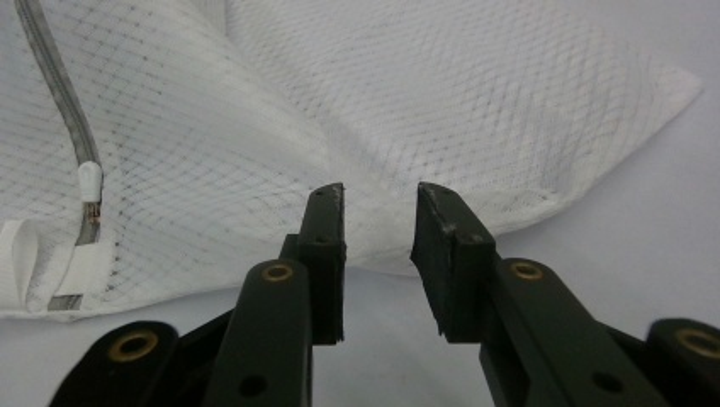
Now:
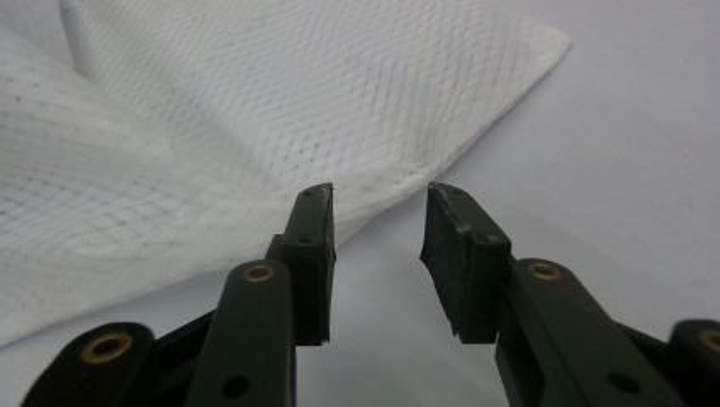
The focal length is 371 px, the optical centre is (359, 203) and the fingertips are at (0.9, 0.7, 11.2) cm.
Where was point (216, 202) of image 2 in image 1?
[358, 200]
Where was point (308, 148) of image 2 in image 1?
[432, 161]
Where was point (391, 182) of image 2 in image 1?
[526, 204]
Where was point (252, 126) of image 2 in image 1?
[375, 132]
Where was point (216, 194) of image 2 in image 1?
[359, 192]
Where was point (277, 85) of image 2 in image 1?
[398, 95]
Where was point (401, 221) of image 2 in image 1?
[530, 242]
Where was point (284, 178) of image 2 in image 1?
[409, 188]
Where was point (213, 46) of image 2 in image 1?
[332, 49]
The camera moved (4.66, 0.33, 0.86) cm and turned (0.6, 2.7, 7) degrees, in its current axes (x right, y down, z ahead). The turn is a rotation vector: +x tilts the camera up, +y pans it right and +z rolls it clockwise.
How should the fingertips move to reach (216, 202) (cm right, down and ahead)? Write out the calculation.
In image 1: (358, 200)
Lens distortion: small
Corrected for the turn = (358, 200) rotated by (-0.6, -2.7, -7) degrees = (340, 205)
Disparity in x = 340 − 216 = 124 px
Pixels from centre = 340 − 359 = -19 px
Depth = (focal length × move right − pixels from centre × move ahead) / disparity = (371 × 4.66 − (-19) × 0.86) / 124 = (1728.86 − (-16.34)) / 124 = 1745.2 / 124 = 14.1 cm
Right of the camera = (x − centre x) × depth / focal length = (216 − 359) × 14.1 / 371 = -5.4 cm
Down from the camera = (y − centre y) × depth / focal length = (202 − 203) × 14.1 / 371 = 0.0 cm
Offset = (right, down, depth) − fingertips = (-5.4, 0.0, 14.1) − (0.9, 0.7, 11.2) = (-6.3, -0.7, 2.9) cm
Would the fingertips close on that exact spot? no
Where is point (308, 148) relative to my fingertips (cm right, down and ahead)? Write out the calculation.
In image 1: (432, 161)
Lens distortion: small
Corrected for the turn = (432, 161) rotated by (-0.6, -2.7, -7) degrees = (409, 158)
Disparity in x = 409 − 308 = 101 px
Pixels from centre = 409 − 359 = 50 px
Depth = (focal length × move right − pixels from centre × move ahead) / disparity = (371 × 4.66 − 50 × 0.86) / 101 = (1728.86 − 43) / 101 = 1685.86 / 101 = 16.7 cm
Right of the camera = (x − centre x) × depth / focal length = (308 − 359) × 16.7 / 371 = -2.3 cm
Down from the camera = (y − centre y) × depth / focal length = (148 − 203) × 16.7 / 371 = -2.5 cm
Offset = (right, down, depth) − fingertips = (-2.3, -2.5, 16.7) − (0.9, 0.7, 11.2) = (-3.2, -3.2, 5.5) cm
Would the fingertips close on that exact spot? no
